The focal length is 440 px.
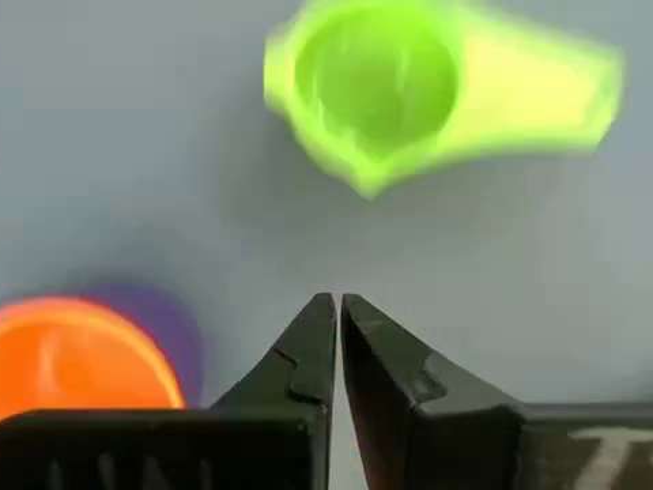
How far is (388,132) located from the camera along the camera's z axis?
0.192 m

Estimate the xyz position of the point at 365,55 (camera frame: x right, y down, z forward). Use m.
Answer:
(0.016, -0.079, 0.184)

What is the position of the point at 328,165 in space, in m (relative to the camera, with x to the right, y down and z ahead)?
(0.001, -0.035, 0.197)

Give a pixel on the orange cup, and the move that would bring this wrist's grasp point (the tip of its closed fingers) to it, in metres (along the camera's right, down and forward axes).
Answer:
(41, 374), offset (-0.113, 0.030, 0.051)

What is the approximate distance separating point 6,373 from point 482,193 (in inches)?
8.04

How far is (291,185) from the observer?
19.7 cm

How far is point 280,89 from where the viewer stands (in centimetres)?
15.9

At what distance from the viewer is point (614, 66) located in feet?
0.658

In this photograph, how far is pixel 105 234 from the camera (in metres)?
0.194

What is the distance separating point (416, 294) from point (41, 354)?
15.6 centimetres

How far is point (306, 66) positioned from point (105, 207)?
10.7 centimetres

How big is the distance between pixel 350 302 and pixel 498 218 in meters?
0.131

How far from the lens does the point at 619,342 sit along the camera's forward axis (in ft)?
0.707

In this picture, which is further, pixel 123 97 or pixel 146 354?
pixel 123 97

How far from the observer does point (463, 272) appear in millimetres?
207

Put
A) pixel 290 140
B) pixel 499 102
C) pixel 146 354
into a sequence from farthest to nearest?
pixel 290 140, pixel 499 102, pixel 146 354

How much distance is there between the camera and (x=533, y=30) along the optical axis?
0.196m

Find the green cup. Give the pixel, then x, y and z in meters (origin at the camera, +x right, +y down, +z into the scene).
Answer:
(377, 85), at (0.021, -0.068, 0.189)

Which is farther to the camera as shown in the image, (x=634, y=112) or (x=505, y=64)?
(x=634, y=112)
